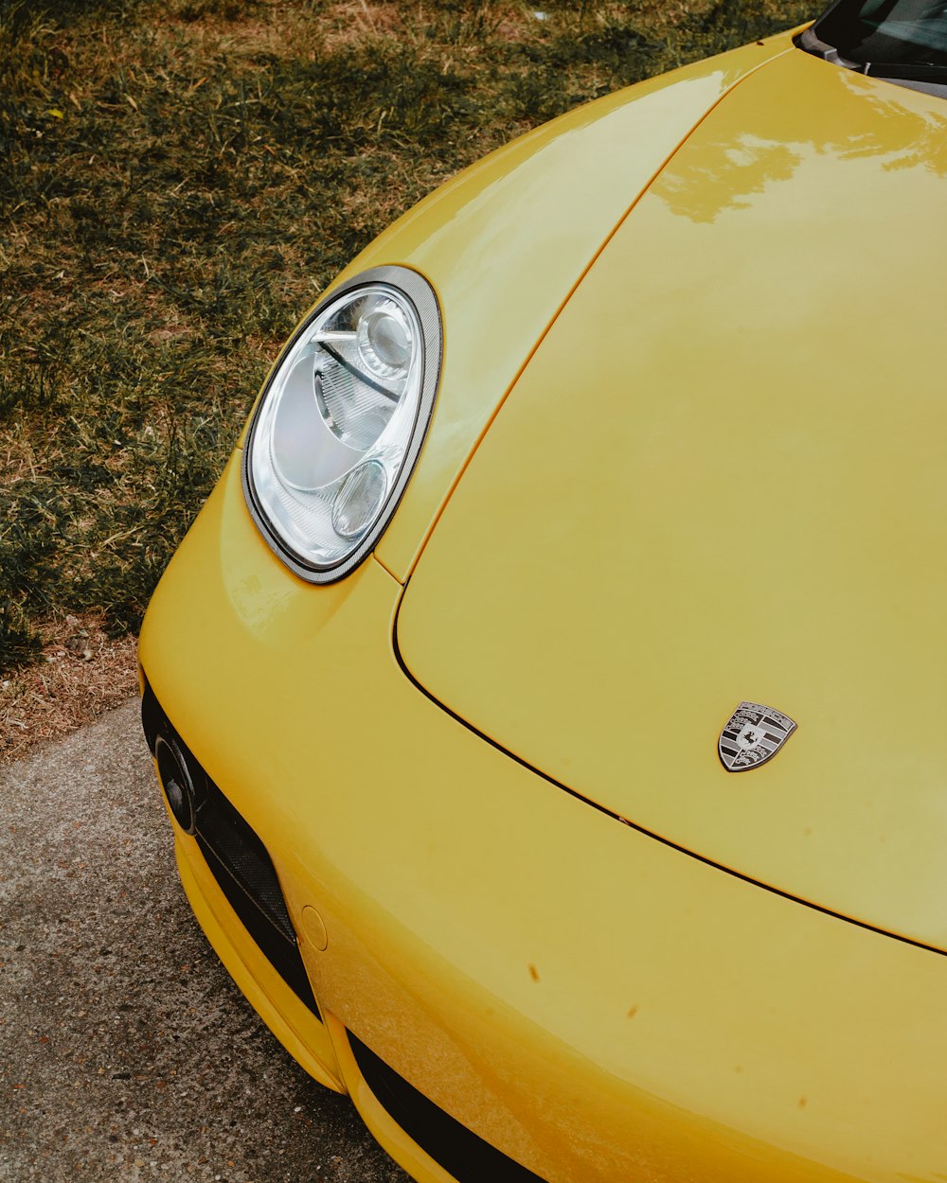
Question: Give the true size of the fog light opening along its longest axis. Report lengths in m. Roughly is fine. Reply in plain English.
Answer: Around 0.1 m long.

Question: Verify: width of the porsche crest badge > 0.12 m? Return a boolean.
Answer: false

